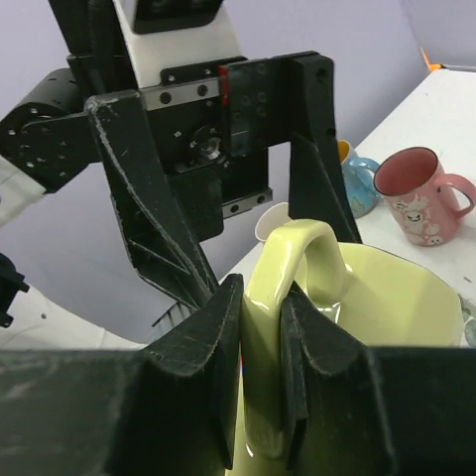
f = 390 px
To make 'the pink mug is ___ the camera than the yellow handle' false, which would you put in the blank, farther from or closer to?
=> Closer to
Advising a photographer using on-camera flash on two matching objects: which risks being overexposed, the yellow handle or the pink mug?
=> The yellow handle
Turn this photo 90° to the right: does the yellow handle end up above or below the pink mug?
=> Above
Slicing the image top to bottom at a point between the yellow handle and the pink mug, would the yellow handle be in the right or left half?
=> Left
